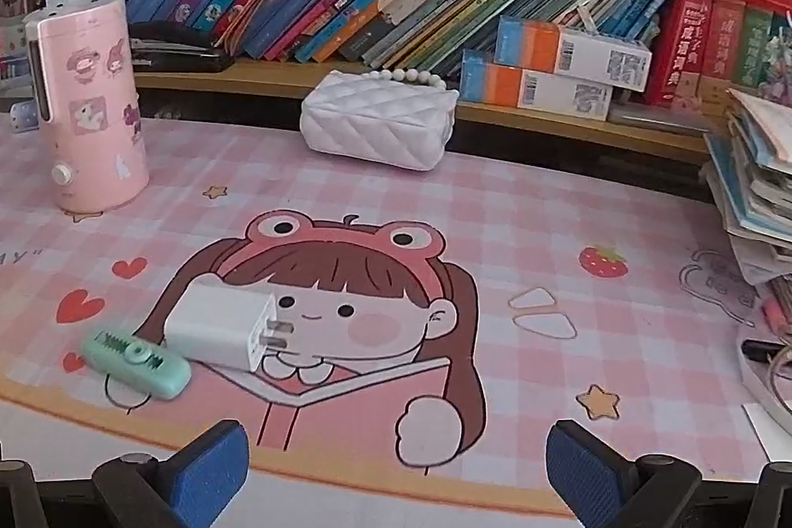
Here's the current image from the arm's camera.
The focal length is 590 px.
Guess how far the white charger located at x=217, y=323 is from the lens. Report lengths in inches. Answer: About 11.6 in from the camera.
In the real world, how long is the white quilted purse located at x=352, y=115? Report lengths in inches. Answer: It's 4.9 in long.
